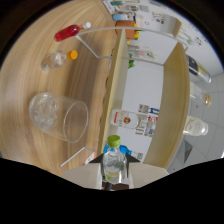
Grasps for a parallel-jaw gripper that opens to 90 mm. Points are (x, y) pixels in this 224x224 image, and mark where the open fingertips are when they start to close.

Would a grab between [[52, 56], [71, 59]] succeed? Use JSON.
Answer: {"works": true}

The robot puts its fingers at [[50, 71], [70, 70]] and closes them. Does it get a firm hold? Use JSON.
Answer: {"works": false, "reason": "misses"}

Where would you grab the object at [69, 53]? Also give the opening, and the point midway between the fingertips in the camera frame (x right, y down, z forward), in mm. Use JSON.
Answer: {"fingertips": [[52, 53], [72, 60]], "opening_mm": 59, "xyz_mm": [-93, -106, 120]}

